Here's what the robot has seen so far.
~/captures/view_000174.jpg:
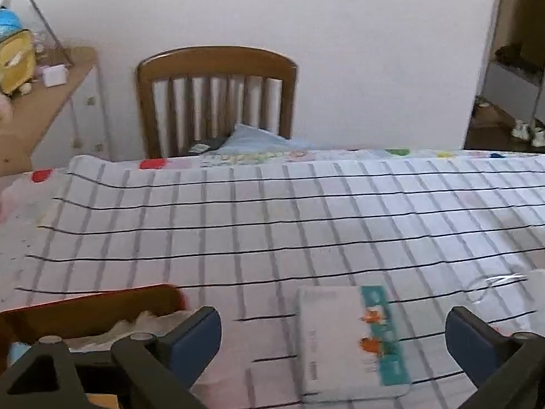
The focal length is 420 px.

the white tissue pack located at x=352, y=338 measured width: 8.5 centimetres.
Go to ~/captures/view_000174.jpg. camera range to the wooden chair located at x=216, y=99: 113.3 centimetres.
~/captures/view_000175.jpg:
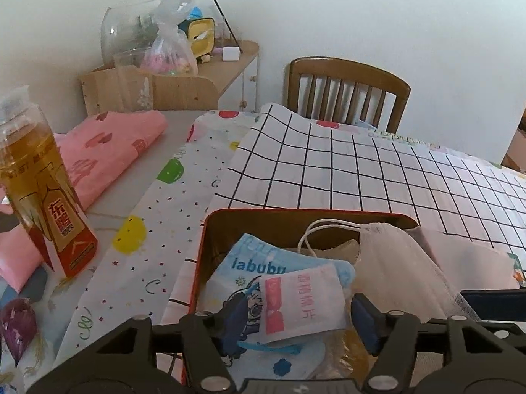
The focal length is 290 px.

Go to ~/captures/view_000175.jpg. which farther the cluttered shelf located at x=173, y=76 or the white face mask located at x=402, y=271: The cluttered shelf.
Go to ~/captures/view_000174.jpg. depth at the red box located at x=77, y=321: 29.0 centimetres.
